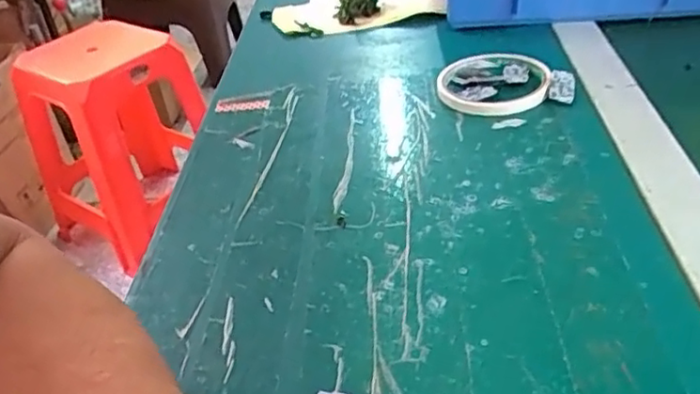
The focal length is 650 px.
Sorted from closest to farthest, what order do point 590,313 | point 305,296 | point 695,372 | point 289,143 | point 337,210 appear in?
point 695,372, point 590,313, point 305,296, point 337,210, point 289,143

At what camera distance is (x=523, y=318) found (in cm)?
31.6

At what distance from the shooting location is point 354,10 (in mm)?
678

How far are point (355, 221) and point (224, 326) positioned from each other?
105 mm

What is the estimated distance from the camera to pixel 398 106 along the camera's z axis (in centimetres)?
51.2

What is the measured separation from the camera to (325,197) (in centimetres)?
42.4

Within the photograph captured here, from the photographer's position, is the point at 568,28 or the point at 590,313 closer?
the point at 590,313

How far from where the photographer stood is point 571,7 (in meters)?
0.617

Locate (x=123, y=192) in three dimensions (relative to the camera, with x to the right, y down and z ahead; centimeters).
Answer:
(-54.8, -1.0, 158.6)

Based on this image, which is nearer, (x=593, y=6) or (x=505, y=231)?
(x=505, y=231)

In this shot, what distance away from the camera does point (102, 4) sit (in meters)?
2.687

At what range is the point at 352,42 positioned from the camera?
0.655m

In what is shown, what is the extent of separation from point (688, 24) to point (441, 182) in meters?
0.350

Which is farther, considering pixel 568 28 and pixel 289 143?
pixel 568 28

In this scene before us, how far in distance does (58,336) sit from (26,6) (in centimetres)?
194.3

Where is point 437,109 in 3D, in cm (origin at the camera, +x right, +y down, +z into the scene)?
(6.7, -6.7, 50.2)

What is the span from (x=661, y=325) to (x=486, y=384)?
0.094 metres

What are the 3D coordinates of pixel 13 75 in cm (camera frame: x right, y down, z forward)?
(-79.1, -28.3, 156.0)

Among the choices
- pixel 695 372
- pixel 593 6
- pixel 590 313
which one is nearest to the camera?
pixel 695 372

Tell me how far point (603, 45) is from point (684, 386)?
37.3 centimetres

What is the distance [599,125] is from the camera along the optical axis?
461 millimetres

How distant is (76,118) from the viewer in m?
1.407

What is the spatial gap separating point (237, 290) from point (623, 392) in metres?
0.203
